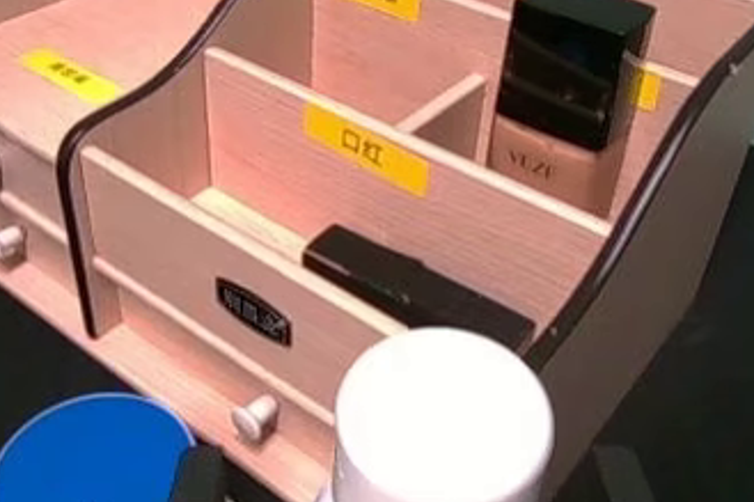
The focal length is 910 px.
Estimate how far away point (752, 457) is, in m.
0.315
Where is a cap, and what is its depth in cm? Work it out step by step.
Position in the image: (445, 420)
Edge pixels: (338, 453), (547, 460)
Apparent size = √((547 − 338)² + (460 − 453)²) = 209 px
Actual size ≈ 3.5 cm
Depth = focal length × actual size ÷ apparent size = 910 × 3.5 ÷ 209 = 15.2 cm
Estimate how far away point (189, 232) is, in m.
0.270
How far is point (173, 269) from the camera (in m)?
0.287
